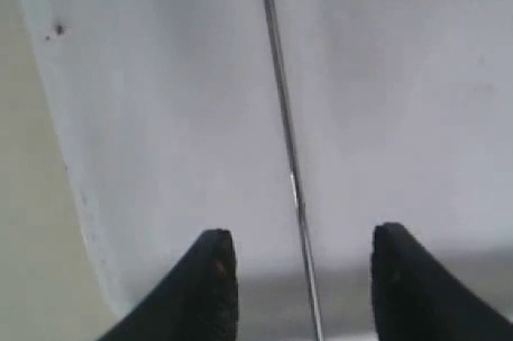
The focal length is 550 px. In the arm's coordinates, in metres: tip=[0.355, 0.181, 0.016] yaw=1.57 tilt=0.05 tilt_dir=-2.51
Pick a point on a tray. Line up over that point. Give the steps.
Tray: pixel (163, 114)
Where the gripper would land: (302, 209)
Gap right in the image ≈ -0.035 m
Gap up in the image ≈ 0.025 m
Image right, in the arm's axes = (cos(yaw), sin(yaw)) = (cos(1.57), sin(1.57)) = (0.001, 1.000)
Image up, in the arm's axes = (-sin(yaw), cos(yaw)) = (-1.000, 0.001)
Move = gap right × image right + gap up × image up = -0.035 × (0.001, 1.000) + 0.025 × (-1.000, 0.001) = (-0.025, -0.035) m
Goal = tip + move = (0.355, 0.181) + (-0.025, -0.035) = (0.330, 0.146) m
Distance to move = √((-0.025)² + (-0.035)²) = 0.043 m
Lined up to begin with (within 0.02 m)? 0.043 ≥ 0.02, so no
